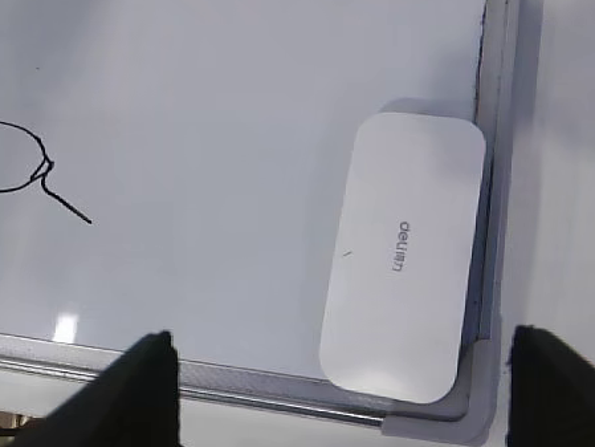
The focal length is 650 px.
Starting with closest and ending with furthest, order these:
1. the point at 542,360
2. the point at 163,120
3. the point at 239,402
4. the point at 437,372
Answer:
the point at 542,360
the point at 437,372
the point at 239,402
the point at 163,120

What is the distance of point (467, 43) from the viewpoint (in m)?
0.333

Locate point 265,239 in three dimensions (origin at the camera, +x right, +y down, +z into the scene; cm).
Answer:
(-1.6, 0.8, 33.5)

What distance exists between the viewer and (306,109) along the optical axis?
346 mm

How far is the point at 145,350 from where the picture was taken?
10.9 centimetres

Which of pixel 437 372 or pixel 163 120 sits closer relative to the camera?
pixel 437 372

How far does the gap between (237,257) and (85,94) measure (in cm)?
13.2

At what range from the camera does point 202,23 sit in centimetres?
37.2

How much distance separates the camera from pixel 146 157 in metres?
0.361

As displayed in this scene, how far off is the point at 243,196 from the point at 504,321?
0.146 meters

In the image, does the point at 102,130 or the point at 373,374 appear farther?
the point at 102,130

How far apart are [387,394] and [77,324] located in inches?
6.64

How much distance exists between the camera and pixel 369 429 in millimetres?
311

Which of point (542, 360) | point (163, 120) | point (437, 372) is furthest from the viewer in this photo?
point (163, 120)

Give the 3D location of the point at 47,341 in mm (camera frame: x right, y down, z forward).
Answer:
(-129, 61, 349)

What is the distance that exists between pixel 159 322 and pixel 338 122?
138 mm

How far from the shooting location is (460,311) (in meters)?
0.274

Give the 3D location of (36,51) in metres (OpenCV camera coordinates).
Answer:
(-0.150, -0.099, 0.393)

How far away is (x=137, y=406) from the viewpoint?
10.1 centimetres

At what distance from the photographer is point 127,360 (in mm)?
107

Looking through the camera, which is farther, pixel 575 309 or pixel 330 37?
pixel 330 37

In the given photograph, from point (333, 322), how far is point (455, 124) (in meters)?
0.108

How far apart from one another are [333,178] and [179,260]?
3.56 inches
